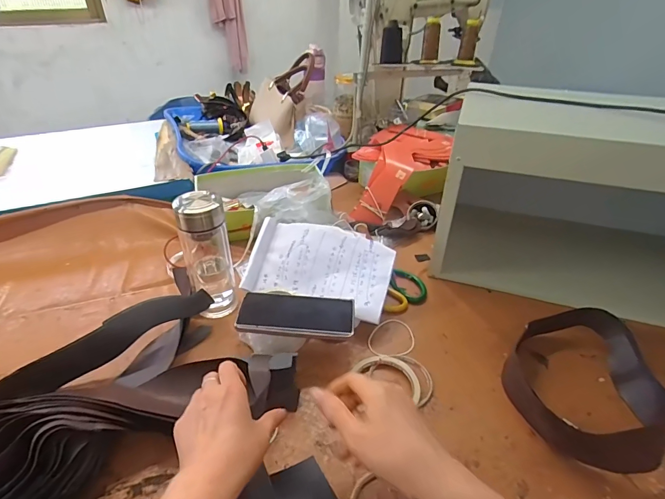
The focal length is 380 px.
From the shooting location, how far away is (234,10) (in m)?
1.961

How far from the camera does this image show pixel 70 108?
6.568ft

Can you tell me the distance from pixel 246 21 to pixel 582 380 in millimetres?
2169

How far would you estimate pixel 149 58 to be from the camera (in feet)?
6.650

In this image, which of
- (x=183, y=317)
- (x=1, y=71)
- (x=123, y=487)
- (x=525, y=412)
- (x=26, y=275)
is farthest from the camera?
(x=1, y=71)

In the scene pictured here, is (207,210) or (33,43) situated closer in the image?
(207,210)

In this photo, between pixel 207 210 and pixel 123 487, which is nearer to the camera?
pixel 123 487

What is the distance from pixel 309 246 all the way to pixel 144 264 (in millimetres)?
359

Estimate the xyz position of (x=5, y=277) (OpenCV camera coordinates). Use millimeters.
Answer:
(-646, 54, 731)

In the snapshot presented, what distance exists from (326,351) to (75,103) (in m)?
2.195

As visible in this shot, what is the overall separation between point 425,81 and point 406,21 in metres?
0.892

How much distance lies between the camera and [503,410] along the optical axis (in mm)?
498

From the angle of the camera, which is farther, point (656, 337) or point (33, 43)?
point (33, 43)

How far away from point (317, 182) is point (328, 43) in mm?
1696

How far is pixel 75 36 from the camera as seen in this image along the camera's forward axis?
6.156ft

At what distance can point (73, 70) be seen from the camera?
6.360ft

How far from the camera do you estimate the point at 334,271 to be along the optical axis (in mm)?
630

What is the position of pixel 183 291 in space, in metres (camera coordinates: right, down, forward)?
(-0.246, 0.068, 0.621)

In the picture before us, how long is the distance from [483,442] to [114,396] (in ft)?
1.450

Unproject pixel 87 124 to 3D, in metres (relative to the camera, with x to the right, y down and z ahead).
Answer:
(-1.356, -0.691, 2.073)

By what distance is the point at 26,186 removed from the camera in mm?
899

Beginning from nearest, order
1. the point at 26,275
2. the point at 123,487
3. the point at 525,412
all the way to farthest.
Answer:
the point at 123,487
the point at 525,412
the point at 26,275

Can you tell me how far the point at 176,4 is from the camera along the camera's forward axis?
1.914 m
